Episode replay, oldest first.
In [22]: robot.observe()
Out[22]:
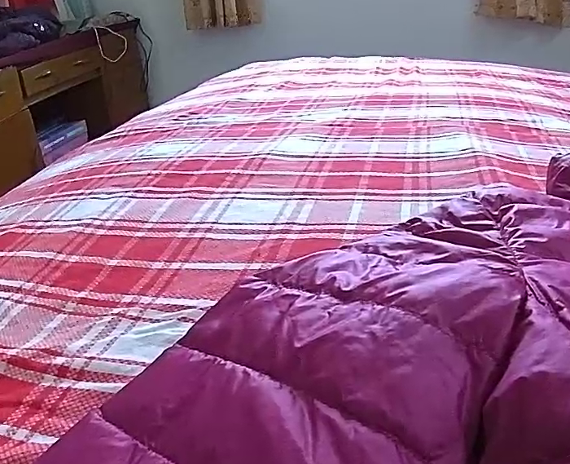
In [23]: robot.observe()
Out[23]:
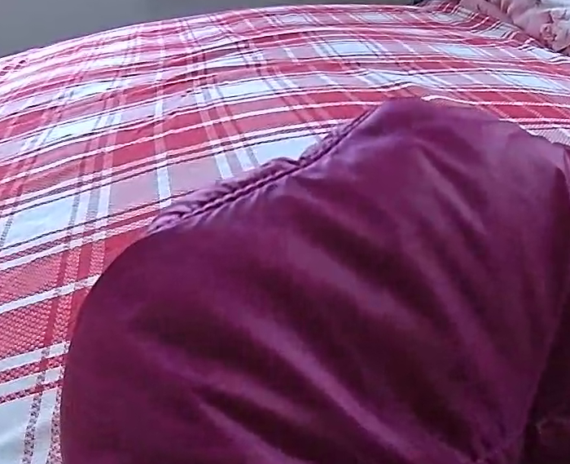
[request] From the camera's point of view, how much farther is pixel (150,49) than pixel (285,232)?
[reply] Around 65.8 cm deeper.
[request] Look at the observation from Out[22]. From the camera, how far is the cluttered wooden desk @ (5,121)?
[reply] Estimated at 150.0 cm.
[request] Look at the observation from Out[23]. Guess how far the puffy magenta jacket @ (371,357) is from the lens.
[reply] The puffy magenta jacket @ (371,357) sits about 8.5 cm away.
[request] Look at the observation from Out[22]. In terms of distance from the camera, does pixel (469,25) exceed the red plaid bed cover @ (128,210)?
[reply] yes
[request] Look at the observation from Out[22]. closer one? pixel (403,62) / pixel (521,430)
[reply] Pixel (521,430) is nearer.
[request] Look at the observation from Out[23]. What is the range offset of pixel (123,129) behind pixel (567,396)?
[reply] Pixel (123,129) is 31.2 cm farther back.
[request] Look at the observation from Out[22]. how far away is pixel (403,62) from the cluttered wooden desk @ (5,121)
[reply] About 125.8 cm.
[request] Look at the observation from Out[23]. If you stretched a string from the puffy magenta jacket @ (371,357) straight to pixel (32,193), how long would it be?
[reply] About 30.2 cm, straight-line.
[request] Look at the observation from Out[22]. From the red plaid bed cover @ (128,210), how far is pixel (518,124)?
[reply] About 47.8 cm.
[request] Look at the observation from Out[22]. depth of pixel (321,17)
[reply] 200.5 cm, roughly.
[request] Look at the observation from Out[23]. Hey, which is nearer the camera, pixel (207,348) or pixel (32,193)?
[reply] pixel (207,348)
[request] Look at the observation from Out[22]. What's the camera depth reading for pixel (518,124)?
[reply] That's 59.1 cm.
